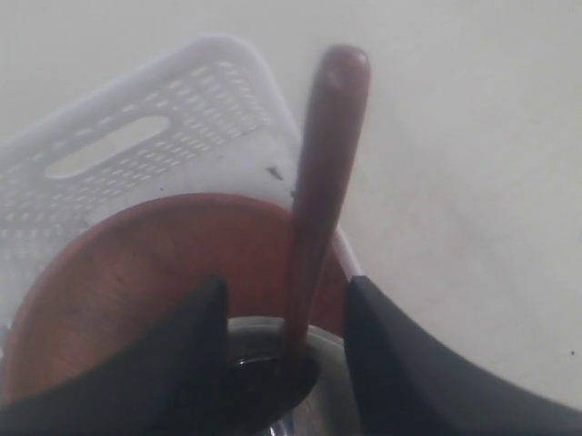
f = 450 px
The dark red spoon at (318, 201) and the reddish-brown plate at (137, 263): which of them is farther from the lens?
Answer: the dark red spoon
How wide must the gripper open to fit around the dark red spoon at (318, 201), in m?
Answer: I'd say 0.024 m.
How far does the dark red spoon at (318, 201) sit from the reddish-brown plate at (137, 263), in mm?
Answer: About 87 mm.
